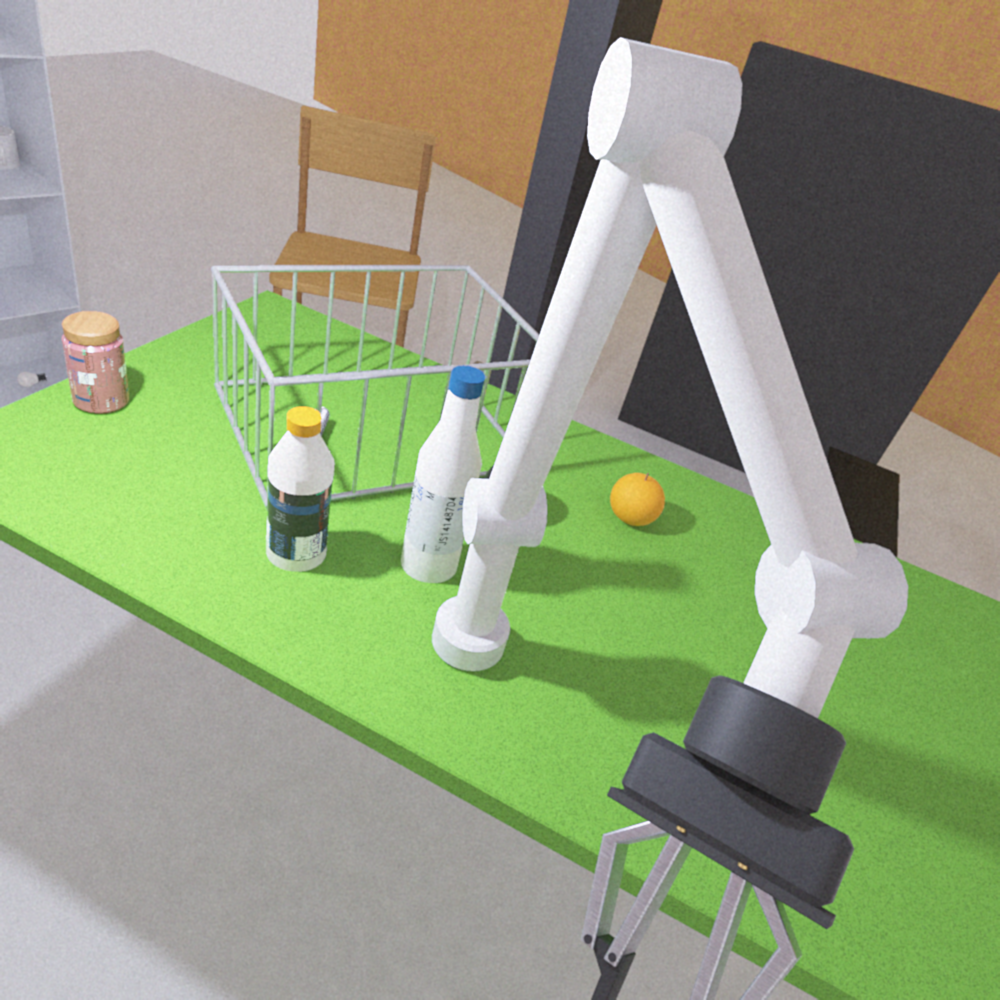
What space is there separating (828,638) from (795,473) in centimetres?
8.9

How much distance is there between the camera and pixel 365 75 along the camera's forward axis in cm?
527.7

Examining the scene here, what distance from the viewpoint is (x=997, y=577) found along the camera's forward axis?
266.9 cm

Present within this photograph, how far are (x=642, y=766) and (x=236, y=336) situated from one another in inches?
25.37

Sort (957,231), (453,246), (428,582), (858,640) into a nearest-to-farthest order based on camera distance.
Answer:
(428,582) → (858,640) → (957,231) → (453,246)

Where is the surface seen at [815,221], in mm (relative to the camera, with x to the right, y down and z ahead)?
(965, -852, 2338)

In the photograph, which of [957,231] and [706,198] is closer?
[706,198]

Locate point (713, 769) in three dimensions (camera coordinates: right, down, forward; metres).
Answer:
(0.112, 0.142, 0.403)

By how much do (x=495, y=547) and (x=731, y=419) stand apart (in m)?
0.271

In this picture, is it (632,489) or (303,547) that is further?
(632,489)

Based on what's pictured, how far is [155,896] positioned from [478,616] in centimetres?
106.3

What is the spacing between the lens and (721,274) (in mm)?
378

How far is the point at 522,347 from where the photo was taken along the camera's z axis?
6.711 feet

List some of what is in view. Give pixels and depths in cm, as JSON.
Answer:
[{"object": "bottle", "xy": [444, 483], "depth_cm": 70.8}]

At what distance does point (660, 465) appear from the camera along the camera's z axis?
1.055 meters

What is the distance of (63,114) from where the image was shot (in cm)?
434.4

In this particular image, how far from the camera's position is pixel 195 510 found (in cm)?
79.9

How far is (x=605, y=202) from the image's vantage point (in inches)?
16.04
